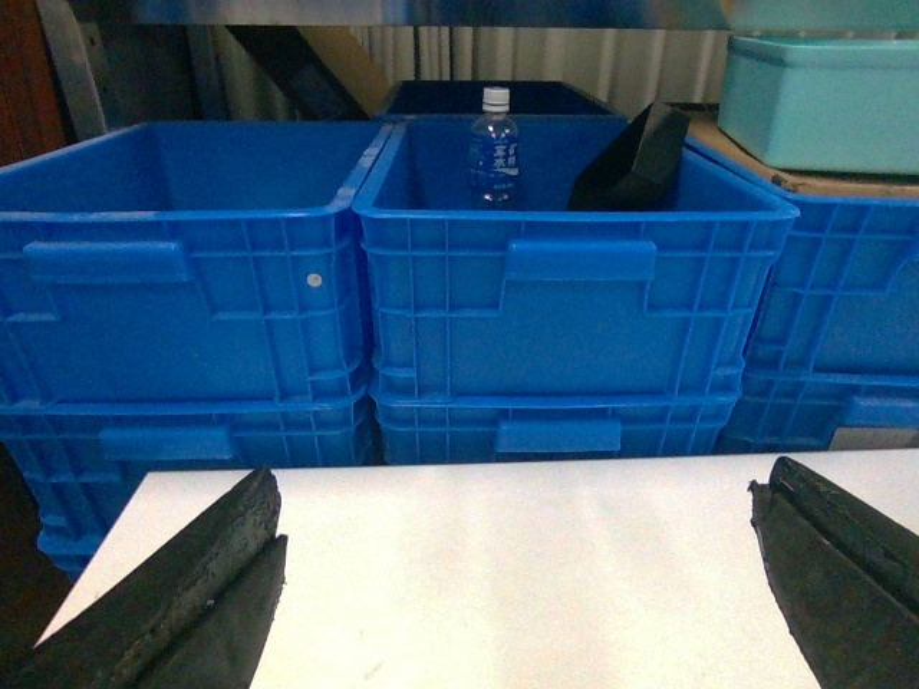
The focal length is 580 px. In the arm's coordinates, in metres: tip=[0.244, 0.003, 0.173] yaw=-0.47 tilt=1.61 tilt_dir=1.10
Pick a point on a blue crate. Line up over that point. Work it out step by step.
Blue crate: pixel (534, 300)
Where the gripper would land: below the picture
Error right in the picture ≈ 0.038 m
Error up in the picture ≈ 0.320 m
Picture right, in the arm's axes = (cos(yaw), sin(yaw)) = (cos(-0.47), sin(-0.47)) = (0.892, -0.453)
Picture up, in the arm's axes = (-sin(yaw), cos(yaw)) = (0.453, 0.892)
Move = error right × picture right + error up × picture up = 0.038 × (0.892, -0.453) + 0.320 × (0.453, 0.892) = (0.179, 0.268) m
Target = tip + move = (0.244, 0.003) + (0.179, 0.268) = (0.423, 0.271) m
Length of the move = √(0.179² + 0.268²) = 0.322 m
Lined up before moving (within 0.02 m)? 0.322 ≥ 0.02, so no
